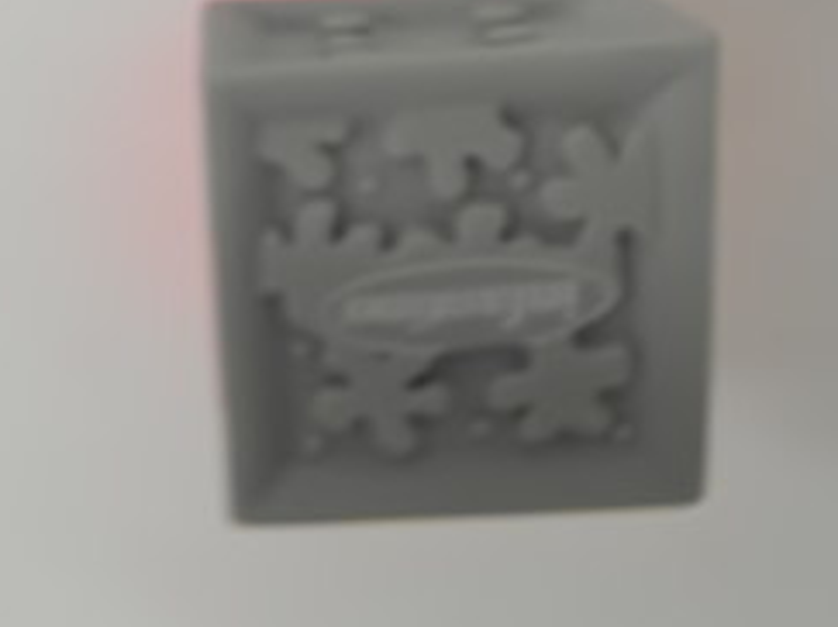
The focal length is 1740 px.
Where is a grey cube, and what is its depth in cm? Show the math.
Position in the image: (463, 177)
Edges: (217, 263), (710, 238)
Size in pixels = sqrt((710 - 217)**2 + (263 - 238)**2) = 494 px
Real size ~ 5.5 cm
Depth = focal length * real size / size in pixels = 1740 * 5.5 / 494 = 19.4 cm
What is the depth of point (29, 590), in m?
0.321
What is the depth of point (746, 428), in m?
0.311
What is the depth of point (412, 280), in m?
0.195
